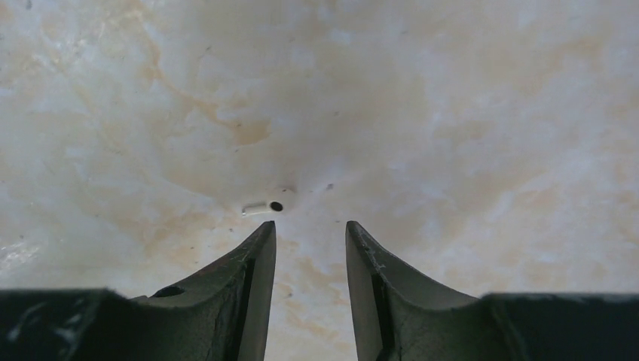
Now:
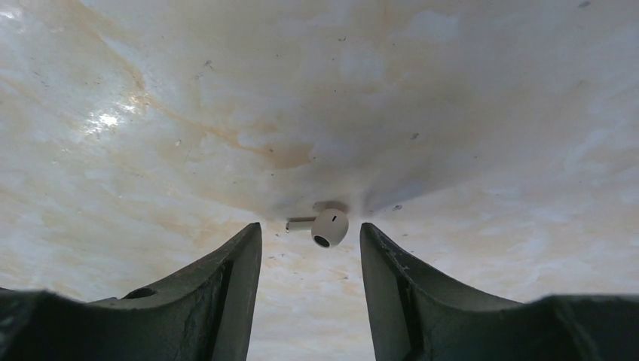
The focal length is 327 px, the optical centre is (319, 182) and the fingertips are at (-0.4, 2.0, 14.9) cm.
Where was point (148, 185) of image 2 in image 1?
[124, 165]
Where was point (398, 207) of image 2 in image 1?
[330, 186]
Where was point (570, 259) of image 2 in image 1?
[458, 243]
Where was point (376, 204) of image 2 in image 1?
[314, 183]
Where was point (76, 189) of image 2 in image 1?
[43, 173]
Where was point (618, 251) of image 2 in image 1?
[484, 230]
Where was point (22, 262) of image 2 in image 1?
out of view
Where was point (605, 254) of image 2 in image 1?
[478, 234]
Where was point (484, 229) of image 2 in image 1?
[392, 210]
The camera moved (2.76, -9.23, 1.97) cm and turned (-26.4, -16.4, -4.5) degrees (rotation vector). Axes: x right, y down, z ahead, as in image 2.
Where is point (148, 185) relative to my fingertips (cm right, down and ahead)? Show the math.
In image 1: (124, 165)
Lens distortion: small
Corrected for the turn = (124, 165) rotated by (26.4, 16.4, 4.5) degrees = (226, -3)
Parallax in y = -3 - 185 = -188 px
Pixels from centre = -3 - 182 = -185 px
Depth = (focal length * move down - pixels from centre * move ahead) / parallax = (327 * (-9.23) - (-185) * 1.97) / (-188) = (-3018.21 - (-364.45)) / (-188) = -2653.76 / (-188) = 14.1 cm
Right of the camera = (x - centre x) * depth / focal length = (148 - 319) * 14.1 / 327 = -7.4 cm
Down from the camera = (y - centre y) * depth / focal length = (185 - 182) * 14.1 / 327 = 0.1 cm
Offset = (right, down, depth) - fingertips = (-7.4, 0.1, 14.1) - (-0.4, 2.0, 14.9) = (-7.0, -1.9, -0.8) cm
Between the fingers? no
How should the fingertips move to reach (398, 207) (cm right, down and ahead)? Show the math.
In image 1: (330, 186)
Lens distortion: small
Corrected for the turn = (330, 186) rotated by (26.4, 16.4, 4.5) degrees = (442, 24)
Parallax in y = 24 - 207 = -183 px
Pixels from centre = 24 - 182 = -158 px
Depth = (focal length * move down - pixels from centre * move ahead) / parallax = (327 * (-9.23) - (-158) * 1.97) / (-183) = (-3018.21 - (-311.26)) / (-183) = -2706.95 / (-183) = 14.8 cm
Right of the camera = (x - centre x) * depth / focal length = (398 - 319) * 14.8 / 327 = 3.6 cm
Down from the camera = (y - centre y) * depth / focal length = (207 - 182) * 14.8 / 327 = 1.1 cm
Offset = (right, down, depth) - fingertips = (3.6, 1.1, 14.8) - (-0.4, 2.0, 14.9) = (4.0, -0.9, -0.1) cm
Between the fingers? maybe
